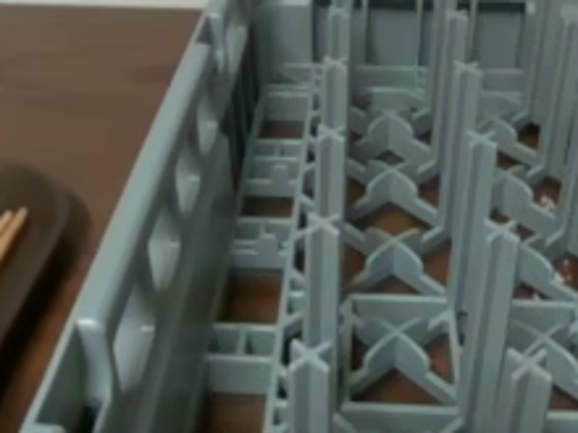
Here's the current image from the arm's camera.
(1) Let me know the depth of point [550, 337]. (Unit: mm) No need to be exact. Return JSON.
Solution: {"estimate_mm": 314}
(2) distance from camera to point [450, 423] (mm)? No need to be exact. Return JSON.
Solution: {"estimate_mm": 286}
(3) Say the depth of point [474, 24]. (Unit: mm) No need to be exact. Return JSON.
Solution: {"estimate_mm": 453}
(4) What is the direct line distance between point [450, 423] and point [119, 313] (mm)? No need to be exact. Return JSON.
Solution: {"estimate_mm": 124}
(5) Looking at this photo, what's the depth of point [122, 85] (mm)? No need to be exact. Return JSON.
Solution: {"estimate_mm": 523}
(6) How far is point [119, 313] from me, looking through this camera (mm)? No need to be exact. Return JSON.
Solution: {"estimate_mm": 221}
